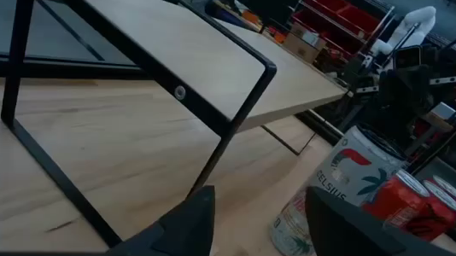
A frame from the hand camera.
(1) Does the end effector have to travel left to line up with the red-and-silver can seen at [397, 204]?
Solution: no
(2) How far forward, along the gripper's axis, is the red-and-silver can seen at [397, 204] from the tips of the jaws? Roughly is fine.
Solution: About 0.18 m along the axis.
